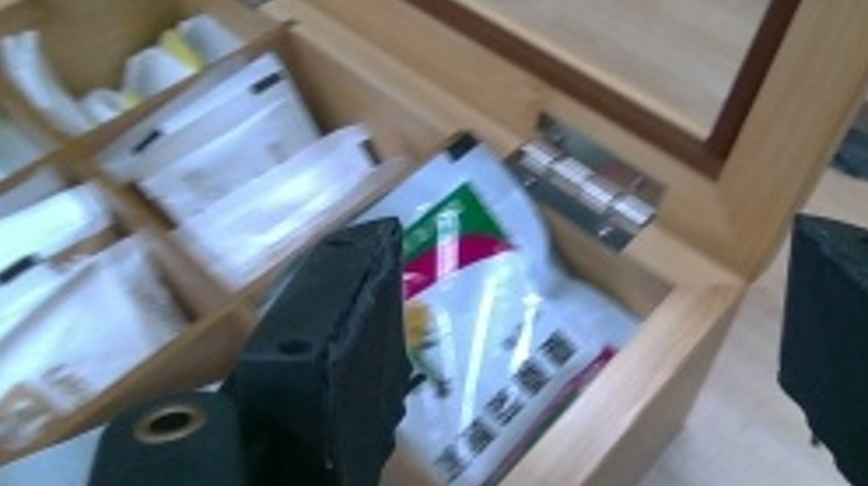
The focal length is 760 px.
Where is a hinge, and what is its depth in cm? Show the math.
Location: (575, 176)
Endpoints: (527, 144), (646, 223)
Size in pixels = sqrt((646 - 527)^2 + (223 - 144)^2) = 143 px
True size: about 3.7 cm
Depth = focal length * true size / size in pixels = 760 * 3.7 / 143 = 19.7 cm
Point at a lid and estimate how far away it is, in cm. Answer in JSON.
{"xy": [705, 57], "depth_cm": 33.6}
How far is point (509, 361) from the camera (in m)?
0.18
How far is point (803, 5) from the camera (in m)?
0.14
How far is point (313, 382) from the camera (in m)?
0.07
